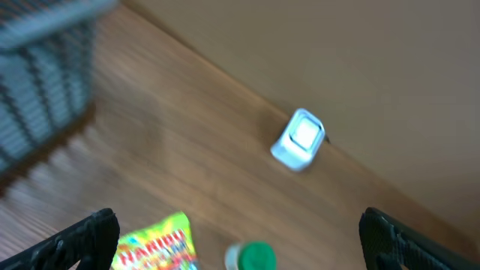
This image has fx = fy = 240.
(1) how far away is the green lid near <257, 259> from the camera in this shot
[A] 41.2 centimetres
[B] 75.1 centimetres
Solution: A
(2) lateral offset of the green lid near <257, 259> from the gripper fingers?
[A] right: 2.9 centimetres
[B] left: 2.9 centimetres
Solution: A
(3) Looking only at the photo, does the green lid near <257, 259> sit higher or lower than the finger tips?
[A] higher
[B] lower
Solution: B
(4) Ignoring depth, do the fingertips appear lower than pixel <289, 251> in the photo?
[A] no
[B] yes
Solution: A
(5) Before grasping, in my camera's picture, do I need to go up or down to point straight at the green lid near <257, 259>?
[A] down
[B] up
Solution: A
